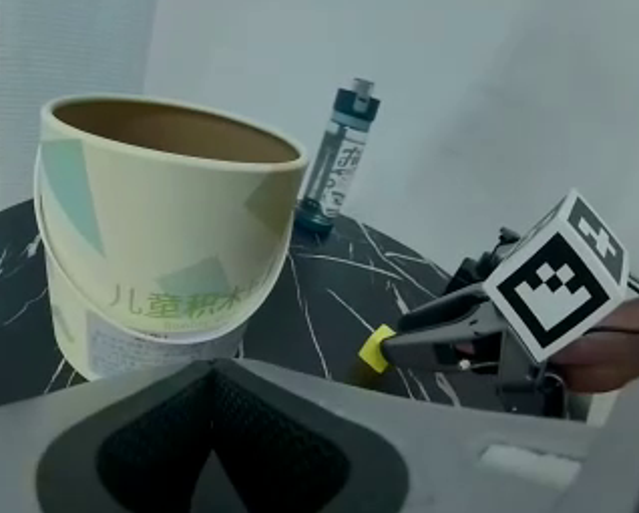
Question: What's the z-distance of the container seen at (x=165, y=230) from the camera (m)? If something is missing from the image, reply absent.
Answer: It's 0.120 meters away.

